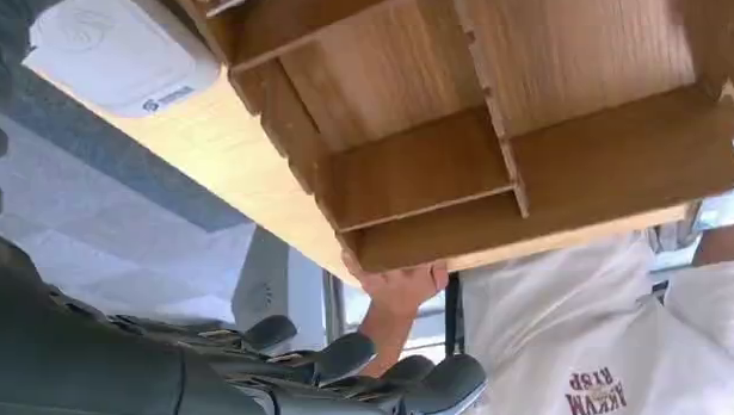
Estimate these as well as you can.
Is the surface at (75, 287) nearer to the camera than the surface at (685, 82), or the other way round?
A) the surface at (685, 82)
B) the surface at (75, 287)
A
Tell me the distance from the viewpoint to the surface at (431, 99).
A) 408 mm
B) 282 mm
B
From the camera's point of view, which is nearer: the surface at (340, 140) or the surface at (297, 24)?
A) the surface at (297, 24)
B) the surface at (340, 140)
A
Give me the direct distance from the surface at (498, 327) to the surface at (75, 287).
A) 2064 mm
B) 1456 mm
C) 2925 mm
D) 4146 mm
C
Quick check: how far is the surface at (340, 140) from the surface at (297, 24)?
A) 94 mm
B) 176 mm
A
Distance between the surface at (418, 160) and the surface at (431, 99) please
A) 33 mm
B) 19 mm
A
